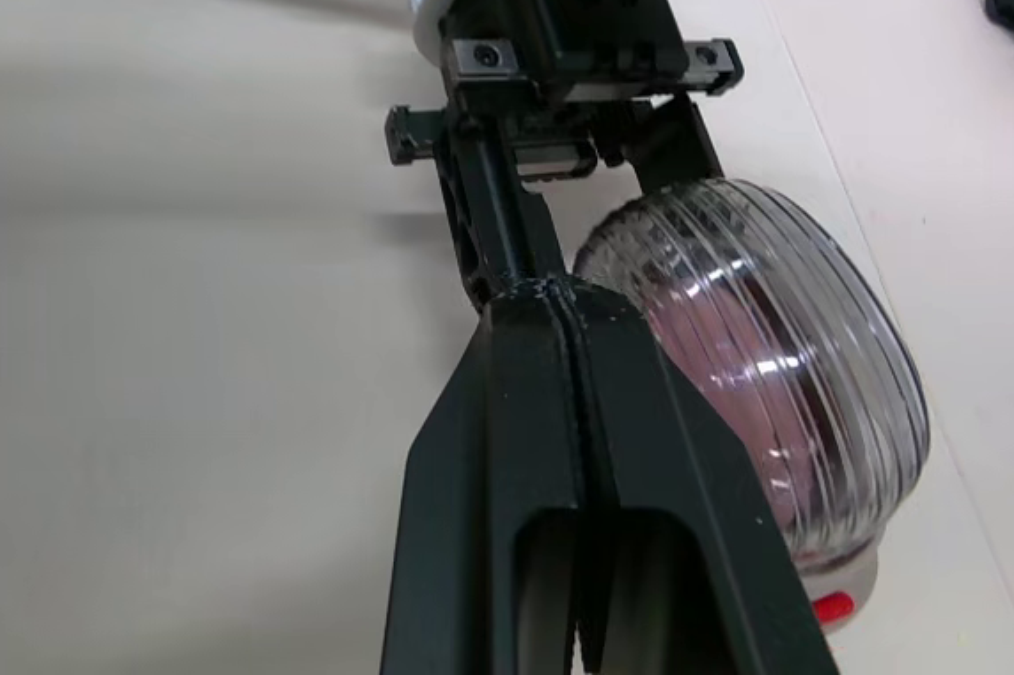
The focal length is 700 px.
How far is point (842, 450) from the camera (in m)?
0.106
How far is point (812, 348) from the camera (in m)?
0.110
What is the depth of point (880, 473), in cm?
10.8
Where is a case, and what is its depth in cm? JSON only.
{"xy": [763, 356], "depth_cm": 11.0}
